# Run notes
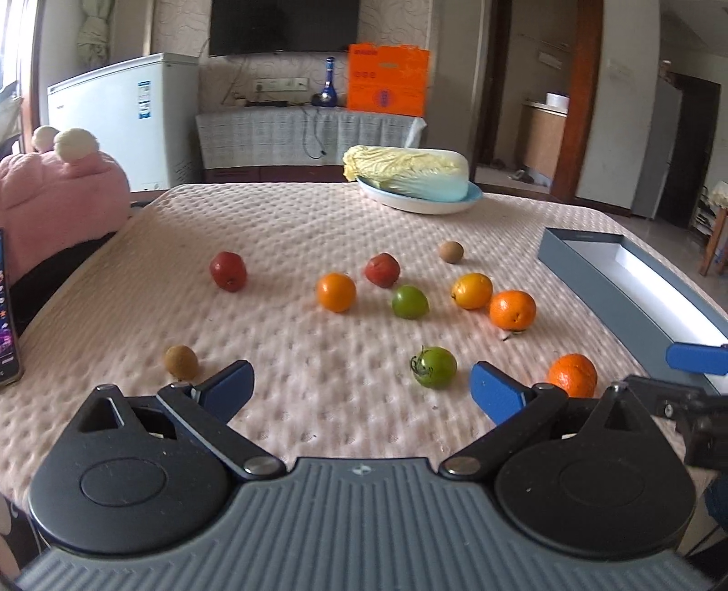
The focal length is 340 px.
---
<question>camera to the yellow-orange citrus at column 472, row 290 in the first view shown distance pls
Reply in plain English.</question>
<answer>Seen from the camera, the yellow-orange citrus at column 472, row 290 in the first view shown lies at a depth of 27.8 centimetres.</answer>
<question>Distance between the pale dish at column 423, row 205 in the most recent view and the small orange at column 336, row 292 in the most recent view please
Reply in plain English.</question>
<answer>The distance from the pale dish at column 423, row 205 in the most recent view to the small orange at column 336, row 292 in the most recent view is 24.0 centimetres.</answer>
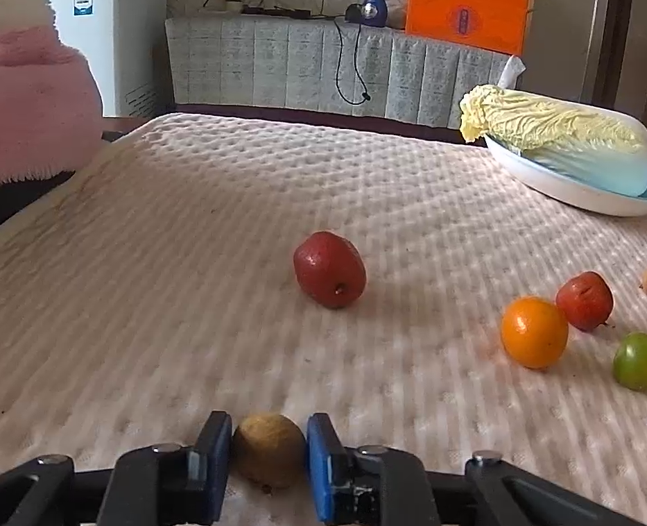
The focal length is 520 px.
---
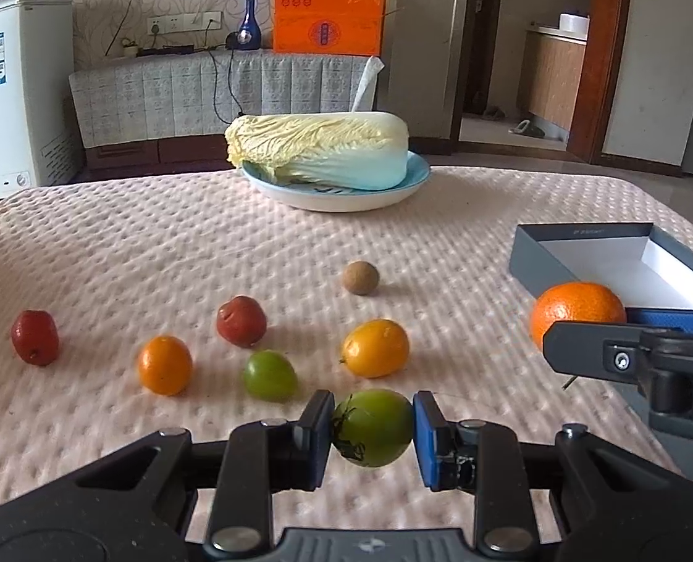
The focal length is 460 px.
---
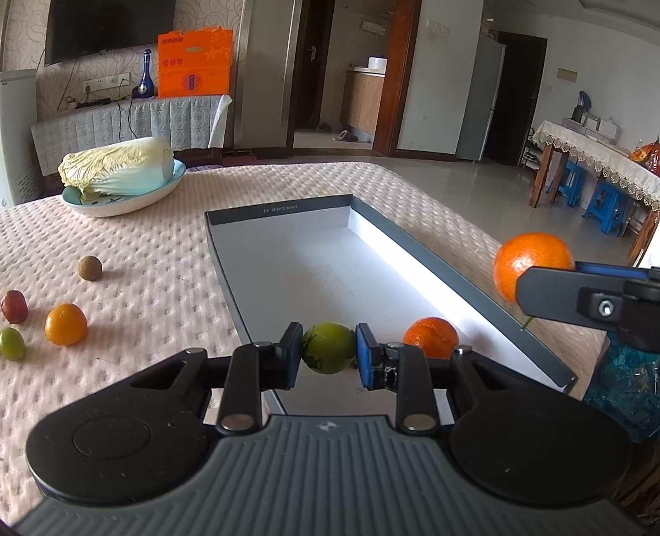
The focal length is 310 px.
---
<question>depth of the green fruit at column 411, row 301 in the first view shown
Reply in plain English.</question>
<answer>The z-distance from the camera to the green fruit at column 411, row 301 in the first view shown is 26.6 centimetres.</answer>
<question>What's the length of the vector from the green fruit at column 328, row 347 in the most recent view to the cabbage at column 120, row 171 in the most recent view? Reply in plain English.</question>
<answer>The 3D distance between the green fruit at column 328, row 347 in the most recent view and the cabbage at column 120, row 171 in the most recent view comes to 38.3 centimetres.</answer>
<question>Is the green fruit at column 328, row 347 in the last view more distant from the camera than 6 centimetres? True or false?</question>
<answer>True</answer>
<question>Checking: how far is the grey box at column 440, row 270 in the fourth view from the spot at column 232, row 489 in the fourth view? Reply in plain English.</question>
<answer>The 3D distance between the grey box at column 440, row 270 in the fourth view and the spot at column 232, row 489 in the fourth view comes to 24.4 centimetres.</answer>
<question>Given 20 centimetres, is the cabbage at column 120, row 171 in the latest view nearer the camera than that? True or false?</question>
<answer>False</answer>
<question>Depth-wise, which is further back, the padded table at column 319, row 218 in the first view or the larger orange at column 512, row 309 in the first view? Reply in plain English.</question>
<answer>Given the padded table at column 319, row 218 in the first view and the larger orange at column 512, row 309 in the first view, the farther one from the lens is the padded table.</answer>
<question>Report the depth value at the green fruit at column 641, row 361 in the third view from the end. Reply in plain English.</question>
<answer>The distance from the camera to the green fruit at column 641, row 361 in the third view from the end is 20.5 centimetres.</answer>
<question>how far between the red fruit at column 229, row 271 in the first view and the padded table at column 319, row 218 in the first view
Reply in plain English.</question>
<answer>Measured in 3D, the distance from the red fruit at column 229, row 271 in the first view to the padded table at column 319, row 218 in the first view is 18.8 centimetres.</answer>
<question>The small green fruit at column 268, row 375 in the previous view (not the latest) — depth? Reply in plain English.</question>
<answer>The small green fruit at column 268, row 375 in the previous view (not the latest) appears at a camera distance of 23.2 centimetres.</answer>
